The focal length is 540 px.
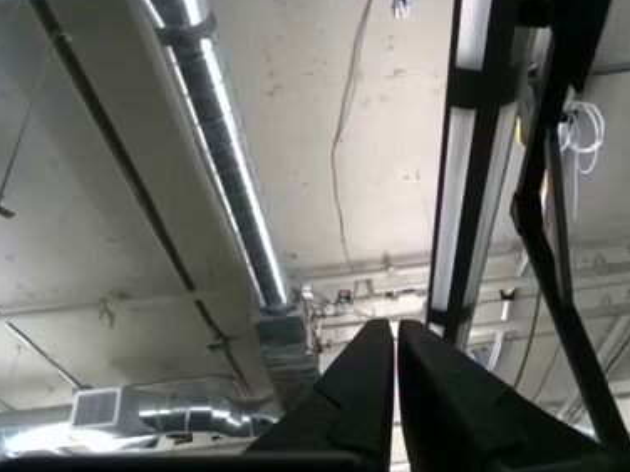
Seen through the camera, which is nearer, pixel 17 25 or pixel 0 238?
pixel 17 25

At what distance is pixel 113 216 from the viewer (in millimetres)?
2227

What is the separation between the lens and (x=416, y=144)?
2.071 meters

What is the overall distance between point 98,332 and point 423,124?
6.270ft

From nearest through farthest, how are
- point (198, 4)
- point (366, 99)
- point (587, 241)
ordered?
1. point (198, 4)
2. point (366, 99)
3. point (587, 241)

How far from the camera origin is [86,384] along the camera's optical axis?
3123 millimetres

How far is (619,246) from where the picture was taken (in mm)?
2584

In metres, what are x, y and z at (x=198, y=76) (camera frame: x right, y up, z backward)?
(-0.332, 0.459, -1.589)

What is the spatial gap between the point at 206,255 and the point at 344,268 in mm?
636

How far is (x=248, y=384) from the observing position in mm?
3284

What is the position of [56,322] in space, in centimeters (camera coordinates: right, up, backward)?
(-126.1, -42.3, -270.3)

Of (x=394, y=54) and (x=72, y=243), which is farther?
(x=72, y=243)

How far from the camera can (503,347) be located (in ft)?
10.219

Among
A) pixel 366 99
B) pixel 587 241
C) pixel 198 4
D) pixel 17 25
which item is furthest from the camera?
pixel 587 241

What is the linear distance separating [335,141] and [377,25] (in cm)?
46.3

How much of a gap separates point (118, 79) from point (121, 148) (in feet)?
0.932

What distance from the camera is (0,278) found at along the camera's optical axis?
8.041ft

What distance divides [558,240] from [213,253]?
1.711 m

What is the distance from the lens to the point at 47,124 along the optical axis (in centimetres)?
190.0

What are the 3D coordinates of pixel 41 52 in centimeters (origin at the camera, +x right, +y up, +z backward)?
(-83.1, 55.8, -170.1)

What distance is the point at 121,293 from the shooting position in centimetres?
258.8

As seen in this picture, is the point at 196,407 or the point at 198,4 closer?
the point at 198,4

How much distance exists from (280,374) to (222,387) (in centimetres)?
50.0
